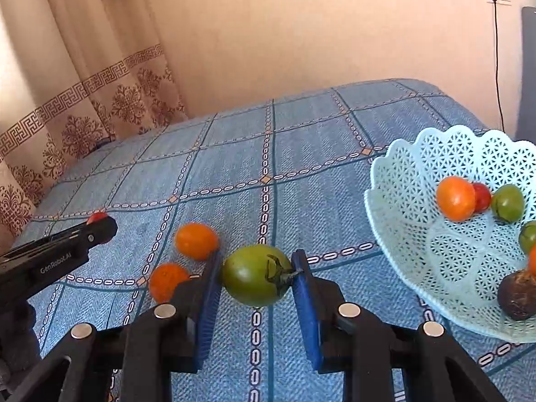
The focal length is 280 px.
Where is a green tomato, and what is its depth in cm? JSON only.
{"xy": [255, 275], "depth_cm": 11.0}
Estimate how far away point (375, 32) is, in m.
0.910
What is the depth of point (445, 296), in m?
0.150
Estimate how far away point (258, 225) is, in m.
0.284
